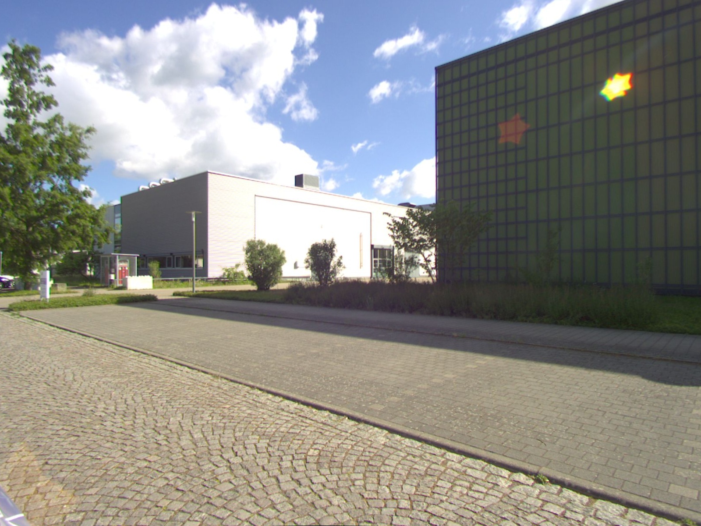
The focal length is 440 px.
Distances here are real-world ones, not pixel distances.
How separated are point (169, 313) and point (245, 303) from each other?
3.72 m

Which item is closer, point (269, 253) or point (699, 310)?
point (699, 310)

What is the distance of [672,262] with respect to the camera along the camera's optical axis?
14839 mm

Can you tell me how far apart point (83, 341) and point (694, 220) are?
17532 millimetres

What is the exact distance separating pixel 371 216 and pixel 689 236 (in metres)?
35.9

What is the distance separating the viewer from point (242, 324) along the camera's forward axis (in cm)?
1062

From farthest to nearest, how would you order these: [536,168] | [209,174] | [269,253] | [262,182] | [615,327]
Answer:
[262,182]
[209,174]
[269,253]
[536,168]
[615,327]

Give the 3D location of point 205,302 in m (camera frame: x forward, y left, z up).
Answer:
(16.72, 5.67, -1.51)

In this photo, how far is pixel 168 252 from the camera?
123ft

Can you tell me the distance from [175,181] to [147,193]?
18.0ft

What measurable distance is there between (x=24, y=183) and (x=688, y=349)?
27.0m

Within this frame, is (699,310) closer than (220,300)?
Yes

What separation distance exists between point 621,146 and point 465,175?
5.74m

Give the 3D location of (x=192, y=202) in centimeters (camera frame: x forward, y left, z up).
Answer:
(3484, 1285, 476)

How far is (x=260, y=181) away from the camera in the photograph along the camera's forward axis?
1468 inches

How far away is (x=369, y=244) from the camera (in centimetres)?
4886

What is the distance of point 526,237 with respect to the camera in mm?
17813

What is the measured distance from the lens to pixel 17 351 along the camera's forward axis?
7270mm

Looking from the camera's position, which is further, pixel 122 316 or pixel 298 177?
pixel 298 177

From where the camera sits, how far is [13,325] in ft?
35.2

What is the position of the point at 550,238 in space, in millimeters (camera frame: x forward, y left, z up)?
(17344, -7678, 926)

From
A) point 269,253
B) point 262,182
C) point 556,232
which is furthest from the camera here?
point 262,182

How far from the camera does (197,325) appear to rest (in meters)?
10.4
